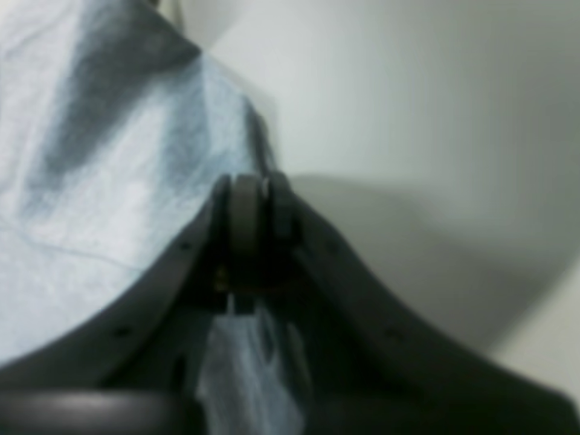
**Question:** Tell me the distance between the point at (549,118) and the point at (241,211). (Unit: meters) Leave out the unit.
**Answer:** 0.09

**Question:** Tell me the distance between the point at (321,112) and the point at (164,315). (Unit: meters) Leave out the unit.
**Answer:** 0.08

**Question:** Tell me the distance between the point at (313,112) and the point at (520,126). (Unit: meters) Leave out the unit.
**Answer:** 0.06

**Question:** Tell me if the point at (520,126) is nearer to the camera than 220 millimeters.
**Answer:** yes

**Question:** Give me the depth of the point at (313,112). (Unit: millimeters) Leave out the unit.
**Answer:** 108

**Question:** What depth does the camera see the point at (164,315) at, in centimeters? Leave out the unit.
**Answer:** 6

